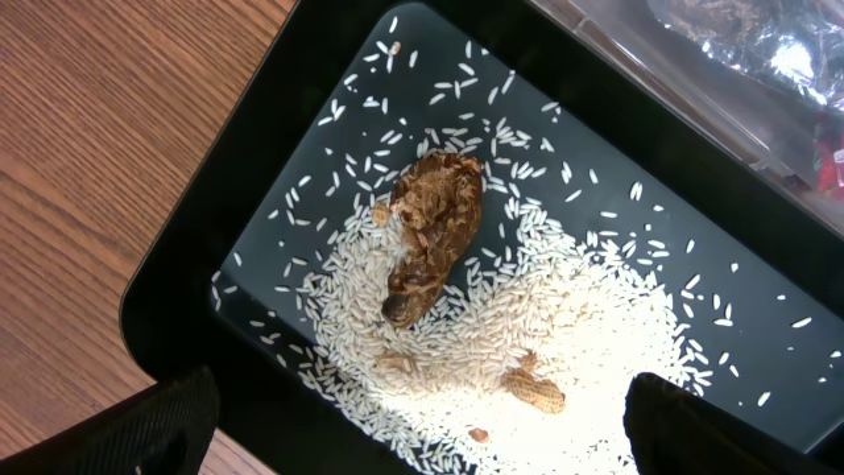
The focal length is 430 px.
fingertips to the brown food scrap located at (435, 203)	8cm
